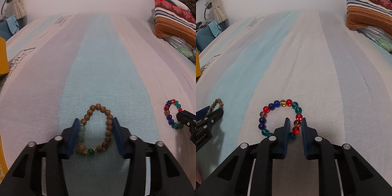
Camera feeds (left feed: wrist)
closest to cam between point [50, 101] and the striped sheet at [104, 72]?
point [50, 101]
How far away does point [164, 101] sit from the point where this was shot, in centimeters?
roughly 14.4 cm
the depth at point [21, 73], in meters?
roughly 0.165 m
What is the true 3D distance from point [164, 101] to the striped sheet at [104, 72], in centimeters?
roughly 13.2 cm
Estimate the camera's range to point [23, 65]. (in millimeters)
roughly 186 mm
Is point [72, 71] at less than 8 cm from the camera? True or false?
false
